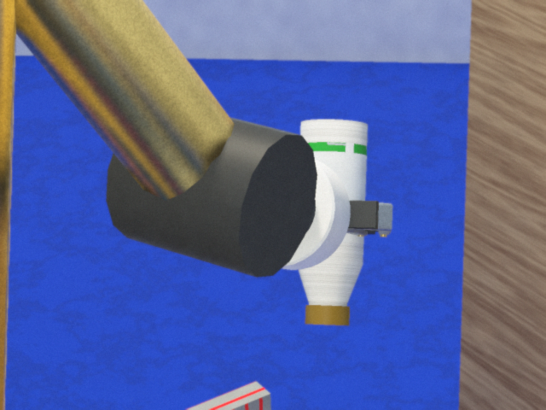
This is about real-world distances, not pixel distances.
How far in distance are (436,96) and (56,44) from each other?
3.28 metres

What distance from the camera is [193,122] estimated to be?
0.78 m

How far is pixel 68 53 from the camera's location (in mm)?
745

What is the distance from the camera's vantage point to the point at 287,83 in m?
4.08

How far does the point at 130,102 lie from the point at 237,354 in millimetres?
2286

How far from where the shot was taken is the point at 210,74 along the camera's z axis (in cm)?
413.7

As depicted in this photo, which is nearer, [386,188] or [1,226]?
[1,226]

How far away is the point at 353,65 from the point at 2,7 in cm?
347.0

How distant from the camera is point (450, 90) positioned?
4015 mm

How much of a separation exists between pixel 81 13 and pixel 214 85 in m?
3.35

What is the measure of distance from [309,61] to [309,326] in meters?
1.25

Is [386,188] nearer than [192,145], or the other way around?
[192,145]

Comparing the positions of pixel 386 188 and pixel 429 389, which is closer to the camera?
pixel 429 389

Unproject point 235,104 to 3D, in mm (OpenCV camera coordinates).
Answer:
(-93, -245, 3978)

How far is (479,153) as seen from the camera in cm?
213.7

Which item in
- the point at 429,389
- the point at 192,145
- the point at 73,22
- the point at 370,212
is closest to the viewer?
the point at 73,22

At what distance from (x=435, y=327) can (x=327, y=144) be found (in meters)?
2.04

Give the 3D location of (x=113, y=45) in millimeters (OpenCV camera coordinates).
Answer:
(-73, -73, 748)

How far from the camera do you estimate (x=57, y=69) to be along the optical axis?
0.76m

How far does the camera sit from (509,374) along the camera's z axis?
7.303ft

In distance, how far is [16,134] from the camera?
3868mm

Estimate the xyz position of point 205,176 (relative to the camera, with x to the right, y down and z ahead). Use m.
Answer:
(-0.033, -0.014, 0.796)

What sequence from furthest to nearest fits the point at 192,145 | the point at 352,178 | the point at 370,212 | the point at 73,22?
the point at 352,178 > the point at 370,212 > the point at 192,145 > the point at 73,22
